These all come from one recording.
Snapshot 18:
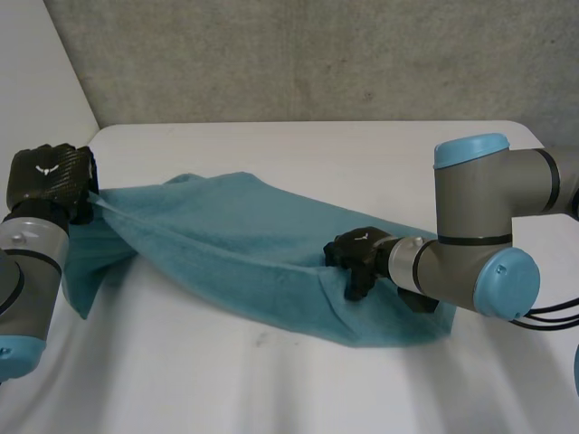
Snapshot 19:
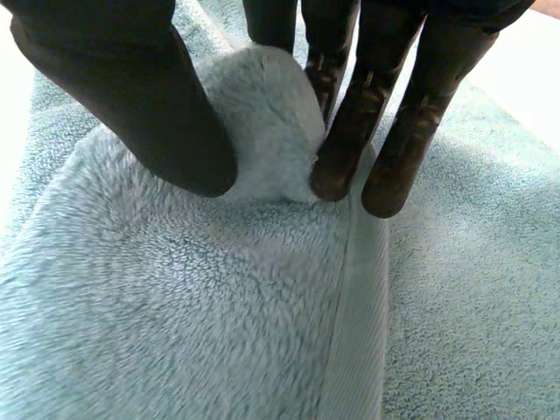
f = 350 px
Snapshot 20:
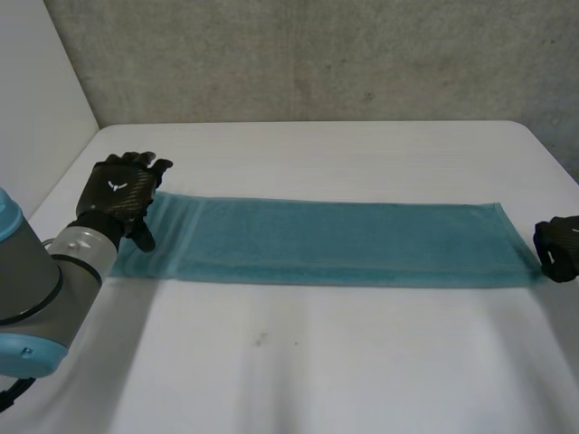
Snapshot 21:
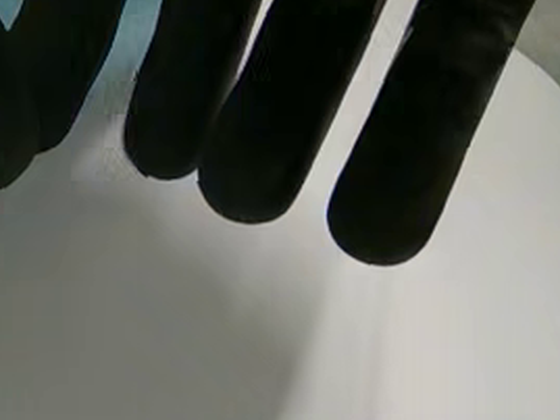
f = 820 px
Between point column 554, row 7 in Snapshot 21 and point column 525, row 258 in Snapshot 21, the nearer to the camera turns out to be point column 525, row 258 in Snapshot 21.
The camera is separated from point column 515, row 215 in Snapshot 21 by 14.0 in.
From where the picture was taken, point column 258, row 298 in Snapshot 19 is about 4.7 in away.
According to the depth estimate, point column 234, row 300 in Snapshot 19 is 4.7 in from the camera.
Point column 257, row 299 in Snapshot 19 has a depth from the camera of 4.7 in.
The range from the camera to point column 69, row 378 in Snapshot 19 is 4.1 in.
